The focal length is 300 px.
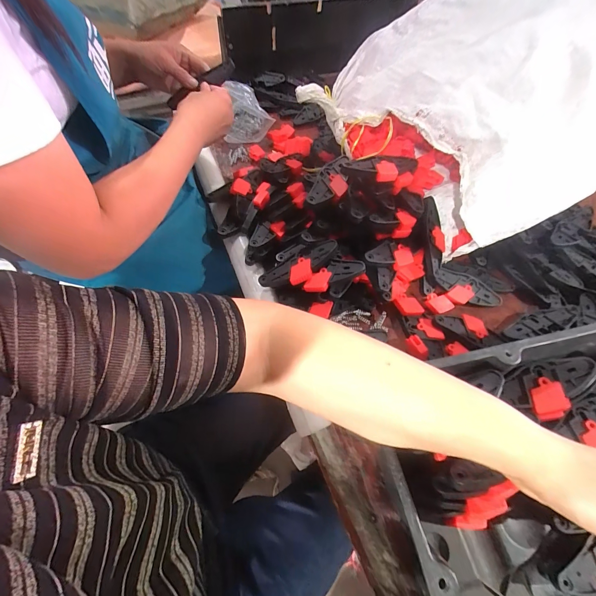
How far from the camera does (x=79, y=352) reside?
16.8 centimetres

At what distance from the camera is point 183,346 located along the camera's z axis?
204mm

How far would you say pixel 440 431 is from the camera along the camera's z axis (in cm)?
20.5

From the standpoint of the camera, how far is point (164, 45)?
1.567ft

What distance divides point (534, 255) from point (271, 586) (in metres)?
0.629

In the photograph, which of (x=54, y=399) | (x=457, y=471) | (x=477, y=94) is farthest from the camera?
(x=477, y=94)

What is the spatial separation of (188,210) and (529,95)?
543mm

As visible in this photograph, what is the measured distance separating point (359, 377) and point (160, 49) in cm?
58.3

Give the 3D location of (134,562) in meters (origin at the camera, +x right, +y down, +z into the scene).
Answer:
(-0.108, 0.175, 0.196)

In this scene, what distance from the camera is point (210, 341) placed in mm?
213

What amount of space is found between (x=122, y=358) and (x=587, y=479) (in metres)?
0.286

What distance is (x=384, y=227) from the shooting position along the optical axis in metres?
0.429

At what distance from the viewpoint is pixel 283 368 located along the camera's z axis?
0.776ft

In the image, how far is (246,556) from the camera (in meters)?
0.423

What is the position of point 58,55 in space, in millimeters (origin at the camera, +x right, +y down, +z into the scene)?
(-230, -233, 284)

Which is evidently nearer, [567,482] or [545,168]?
[567,482]

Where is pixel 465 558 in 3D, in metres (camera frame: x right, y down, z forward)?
(0.180, 0.280, 0.318)

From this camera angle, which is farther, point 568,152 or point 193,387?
point 568,152

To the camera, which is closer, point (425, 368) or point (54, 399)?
point (54, 399)

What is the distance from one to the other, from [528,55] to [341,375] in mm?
517

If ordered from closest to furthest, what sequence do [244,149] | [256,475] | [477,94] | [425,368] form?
[425,368] < [477,94] < [244,149] < [256,475]

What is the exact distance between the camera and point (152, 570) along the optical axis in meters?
0.206

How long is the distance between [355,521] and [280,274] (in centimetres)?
32.3
